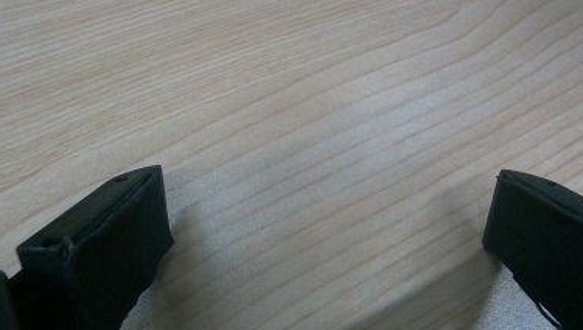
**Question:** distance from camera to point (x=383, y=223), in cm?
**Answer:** roughly 12.4 centimetres

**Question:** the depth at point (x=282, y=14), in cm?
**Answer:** roughly 16.7 centimetres

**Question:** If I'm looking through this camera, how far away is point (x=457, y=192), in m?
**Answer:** roughly 0.129 metres

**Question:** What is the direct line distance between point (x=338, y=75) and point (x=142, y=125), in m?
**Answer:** roughly 0.086 metres

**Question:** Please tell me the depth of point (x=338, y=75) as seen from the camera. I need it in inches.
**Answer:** roughly 6.0 inches

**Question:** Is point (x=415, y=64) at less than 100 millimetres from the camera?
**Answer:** no

